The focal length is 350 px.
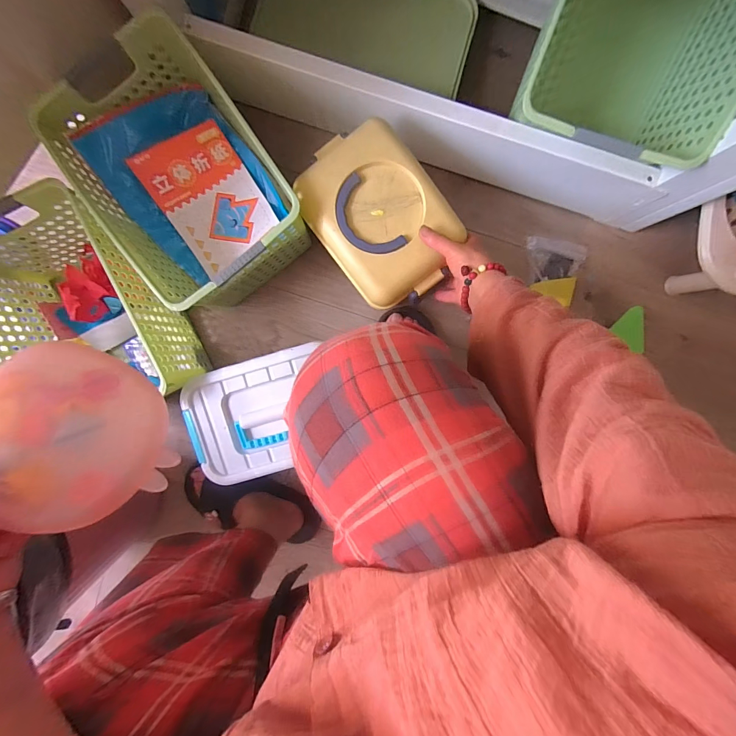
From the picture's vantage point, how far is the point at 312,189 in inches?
17.82

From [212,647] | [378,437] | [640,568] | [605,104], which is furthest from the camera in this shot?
[605,104]

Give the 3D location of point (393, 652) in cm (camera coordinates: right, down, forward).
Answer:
(1.2, 13.9, 17.1)

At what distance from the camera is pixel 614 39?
0.475 metres

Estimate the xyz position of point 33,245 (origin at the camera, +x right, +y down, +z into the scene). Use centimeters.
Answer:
(-49.7, -18.2, 52.0)

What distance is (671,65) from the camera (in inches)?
18.19

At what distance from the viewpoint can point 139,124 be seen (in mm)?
484

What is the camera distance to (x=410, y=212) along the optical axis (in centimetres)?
45.4

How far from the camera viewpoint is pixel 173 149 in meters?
0.510

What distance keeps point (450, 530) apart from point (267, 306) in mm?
508

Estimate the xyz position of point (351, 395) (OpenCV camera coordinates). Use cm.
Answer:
(-1.0, 1.6, 20.3)

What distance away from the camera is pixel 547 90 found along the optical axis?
1.662ft

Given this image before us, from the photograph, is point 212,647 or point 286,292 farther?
point 286,292

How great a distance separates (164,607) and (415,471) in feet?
0.993

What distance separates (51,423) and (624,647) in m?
0.375

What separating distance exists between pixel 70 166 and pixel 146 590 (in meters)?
0.518

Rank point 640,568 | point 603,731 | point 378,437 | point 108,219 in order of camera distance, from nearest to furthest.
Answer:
point 603,731, point 640,568, point 378,437, point 108,219

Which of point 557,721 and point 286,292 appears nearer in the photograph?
point 557,721

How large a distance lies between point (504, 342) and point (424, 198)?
0.246 meters

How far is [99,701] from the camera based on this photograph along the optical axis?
10.27 inches

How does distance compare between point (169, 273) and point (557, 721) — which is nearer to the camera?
point (557, 721)

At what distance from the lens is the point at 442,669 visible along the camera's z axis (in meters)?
0.145

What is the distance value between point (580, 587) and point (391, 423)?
108mm
